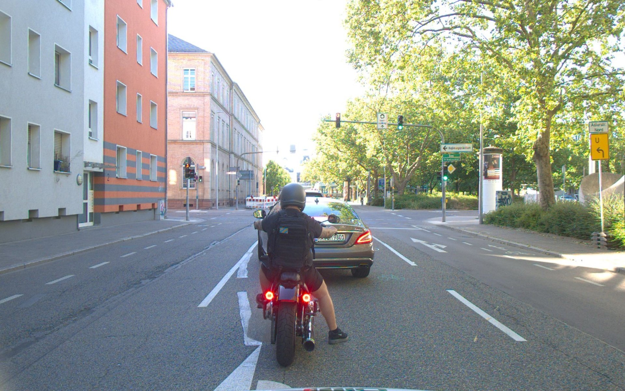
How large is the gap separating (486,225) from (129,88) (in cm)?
1793

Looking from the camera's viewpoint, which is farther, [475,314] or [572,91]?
[572,91]

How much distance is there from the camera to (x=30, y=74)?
640 inches

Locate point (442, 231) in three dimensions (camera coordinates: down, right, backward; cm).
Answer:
(166, 555, -2329)

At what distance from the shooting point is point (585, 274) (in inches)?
424

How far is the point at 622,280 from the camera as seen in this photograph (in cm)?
1011

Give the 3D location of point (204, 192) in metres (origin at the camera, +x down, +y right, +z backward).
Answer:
(-0.03, -10.33, -48.08)

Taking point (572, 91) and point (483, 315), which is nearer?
point (483, 315)

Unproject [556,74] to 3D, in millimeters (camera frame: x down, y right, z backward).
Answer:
(-4629, 9804, -21611)

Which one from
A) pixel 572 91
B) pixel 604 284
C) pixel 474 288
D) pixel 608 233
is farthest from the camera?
pixel 572 91

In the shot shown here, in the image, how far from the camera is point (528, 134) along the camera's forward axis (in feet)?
71.4

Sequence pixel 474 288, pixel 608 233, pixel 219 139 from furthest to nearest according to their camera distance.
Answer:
pixel 219 139 > pixel 608 233 > pixel 474 288

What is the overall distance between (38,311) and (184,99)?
141 ft

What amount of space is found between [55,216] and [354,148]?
5580 centimetres

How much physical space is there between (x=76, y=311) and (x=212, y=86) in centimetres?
4454

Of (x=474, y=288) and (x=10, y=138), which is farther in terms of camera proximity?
(x=10, y=138)

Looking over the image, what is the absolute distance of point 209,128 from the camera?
48117mm

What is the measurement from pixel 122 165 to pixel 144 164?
2594 millimetres

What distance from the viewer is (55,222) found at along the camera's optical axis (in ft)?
58.6

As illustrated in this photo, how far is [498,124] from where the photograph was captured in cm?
5272

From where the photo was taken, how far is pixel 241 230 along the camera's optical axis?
22.5 metres

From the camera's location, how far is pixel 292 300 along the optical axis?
4.55 metres

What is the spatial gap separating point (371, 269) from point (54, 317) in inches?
204
